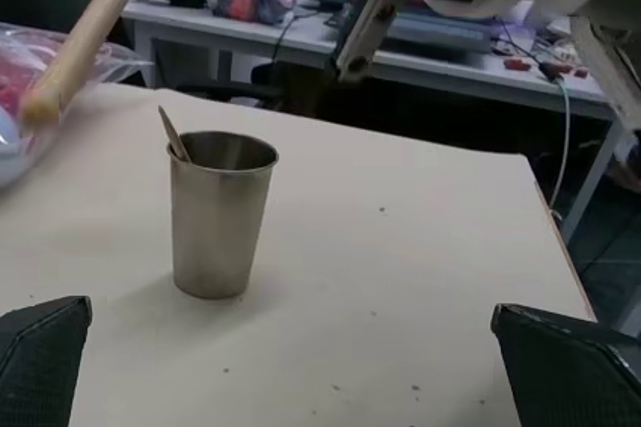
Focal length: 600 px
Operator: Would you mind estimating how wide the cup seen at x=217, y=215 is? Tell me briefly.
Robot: The breadth of the cup seen at x=217, y=215 is about 0.051 metres.
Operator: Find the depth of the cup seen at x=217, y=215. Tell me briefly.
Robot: The range from the camera to the cup seen at x=217, y=215 is 0.326 metres.
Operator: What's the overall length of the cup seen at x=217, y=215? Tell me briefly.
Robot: Along its longest axis, the cup seen at x=217, y=215 measures 0.098 metres.
